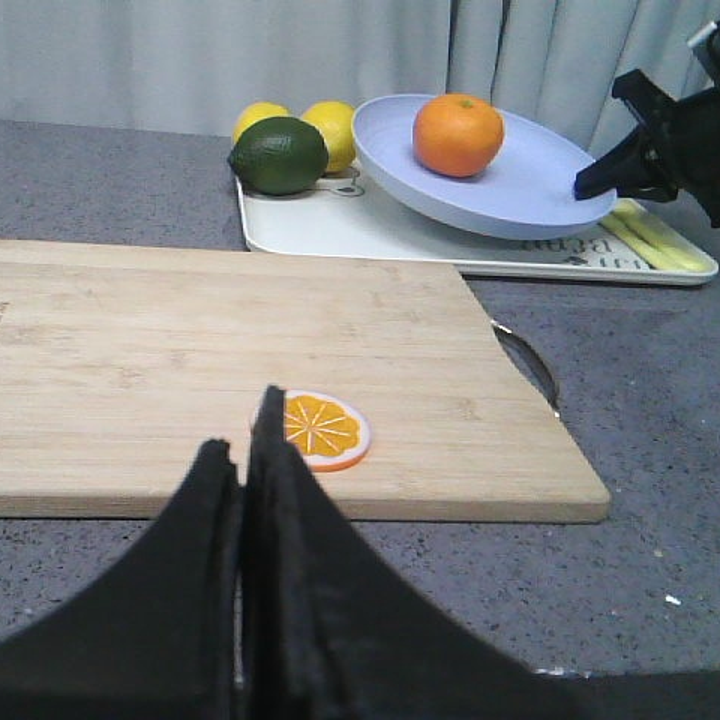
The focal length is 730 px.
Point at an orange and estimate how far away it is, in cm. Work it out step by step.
Position in the image: (459, 131)
Opposite edges: (413, 135), (503, 135)
Span in the image = 503 − 413 = 90 px
Actual span ≈ 7.2 cm
Distance = focal length × actual span ÷ span in the image = 730 × 7.2 ÷ 90 = 58.4 cm
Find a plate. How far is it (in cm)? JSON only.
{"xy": [519, 198], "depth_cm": 62.5}
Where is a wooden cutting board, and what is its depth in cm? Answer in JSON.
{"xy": [83, 366], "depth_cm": 38.7}
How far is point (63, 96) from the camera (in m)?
0.771
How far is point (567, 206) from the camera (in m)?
0.620
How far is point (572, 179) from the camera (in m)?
0.654
